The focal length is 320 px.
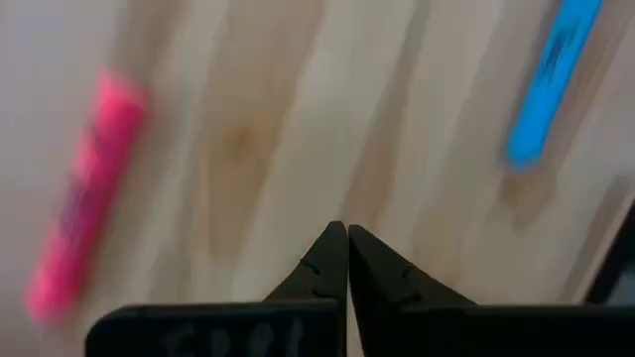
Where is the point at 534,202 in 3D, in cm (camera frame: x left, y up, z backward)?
(-13.3, -1.3, -19.8)

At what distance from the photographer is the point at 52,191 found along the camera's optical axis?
0.159 metres

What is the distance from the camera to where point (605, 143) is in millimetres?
196

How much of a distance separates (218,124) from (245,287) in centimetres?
9.3

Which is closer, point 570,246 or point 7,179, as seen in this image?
point 7,179

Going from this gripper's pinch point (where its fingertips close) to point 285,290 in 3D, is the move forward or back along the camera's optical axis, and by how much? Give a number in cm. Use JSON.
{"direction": "back", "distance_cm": 4.7}

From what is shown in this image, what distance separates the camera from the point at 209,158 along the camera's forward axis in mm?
166

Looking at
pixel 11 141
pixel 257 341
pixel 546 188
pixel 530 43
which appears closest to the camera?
pixel 257 341

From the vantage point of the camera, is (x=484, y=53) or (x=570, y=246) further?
(x=570, y=246)

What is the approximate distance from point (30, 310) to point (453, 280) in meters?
0.242

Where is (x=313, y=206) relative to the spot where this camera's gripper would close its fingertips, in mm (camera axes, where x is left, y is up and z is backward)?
(14, 5, -70)

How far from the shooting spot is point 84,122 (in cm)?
15.4

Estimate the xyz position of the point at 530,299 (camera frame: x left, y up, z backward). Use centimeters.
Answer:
(-14.2, -8.0, -21.5)

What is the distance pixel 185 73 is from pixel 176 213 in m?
0.072

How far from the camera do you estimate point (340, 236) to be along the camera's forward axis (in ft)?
0.304

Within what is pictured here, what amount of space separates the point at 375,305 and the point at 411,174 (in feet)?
0.401

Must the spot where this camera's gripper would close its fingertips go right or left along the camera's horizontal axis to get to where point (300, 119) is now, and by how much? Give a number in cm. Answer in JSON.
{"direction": "left", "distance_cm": 2.1}

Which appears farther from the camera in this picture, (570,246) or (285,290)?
(570,246)

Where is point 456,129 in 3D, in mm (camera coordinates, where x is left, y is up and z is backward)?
(-77, 29, -181)

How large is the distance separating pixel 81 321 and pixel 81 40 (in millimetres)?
147

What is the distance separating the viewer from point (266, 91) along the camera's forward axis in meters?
0.163

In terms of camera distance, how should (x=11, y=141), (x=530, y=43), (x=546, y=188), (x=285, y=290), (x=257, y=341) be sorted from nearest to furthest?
1. (x=257, y=341)
2. (x=285, y=290)
3. (x=11, y=141)
4. (x=530, y=43)
5. (x=546, y=188)

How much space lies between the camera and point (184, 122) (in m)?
0.160

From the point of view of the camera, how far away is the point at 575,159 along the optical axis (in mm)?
196

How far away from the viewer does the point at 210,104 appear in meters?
0.160

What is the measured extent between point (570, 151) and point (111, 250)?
270 millimetres

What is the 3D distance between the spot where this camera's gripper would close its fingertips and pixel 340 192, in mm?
72
